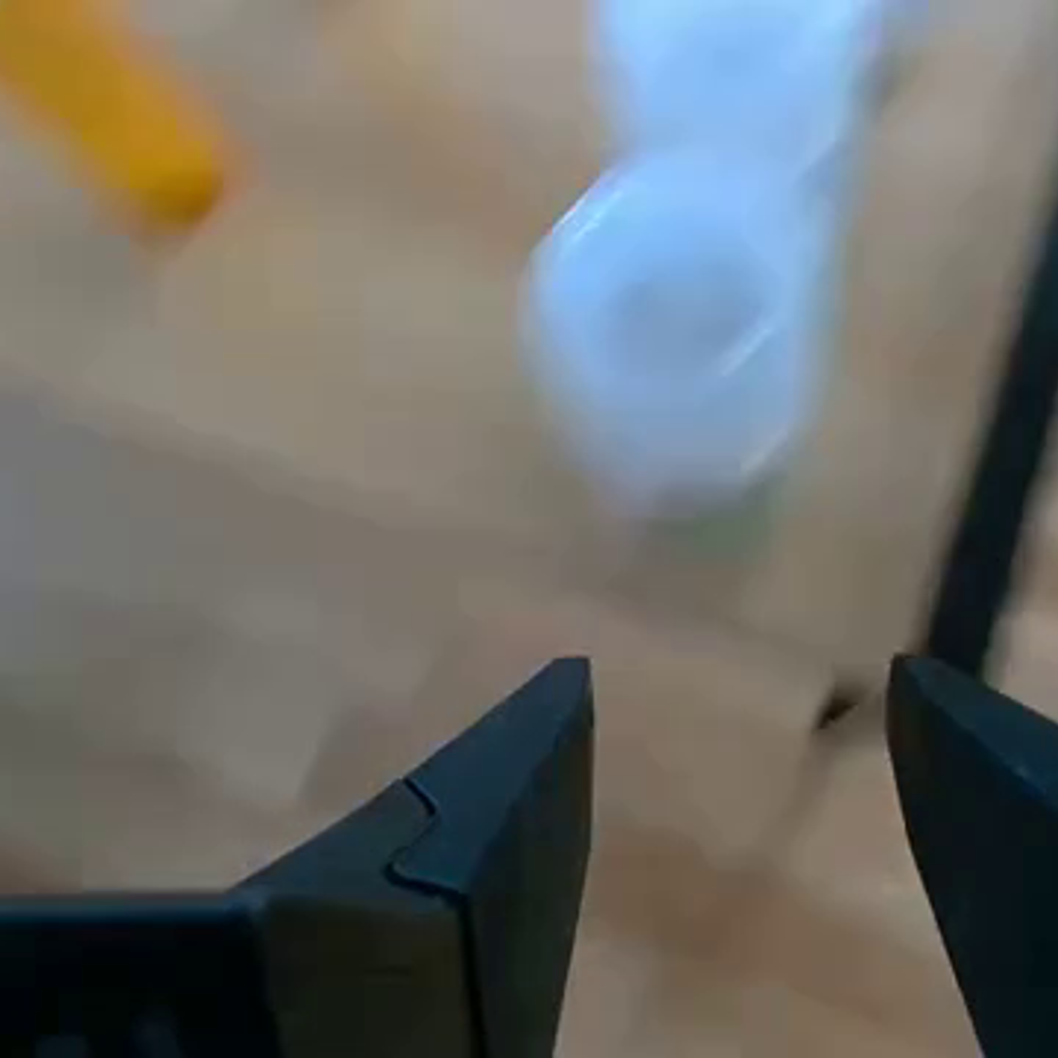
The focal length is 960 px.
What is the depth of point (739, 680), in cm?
30.0
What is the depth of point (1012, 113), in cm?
17.6
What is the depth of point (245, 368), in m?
0.17
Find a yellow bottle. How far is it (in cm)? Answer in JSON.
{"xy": [54, 48], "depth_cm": 14.2}
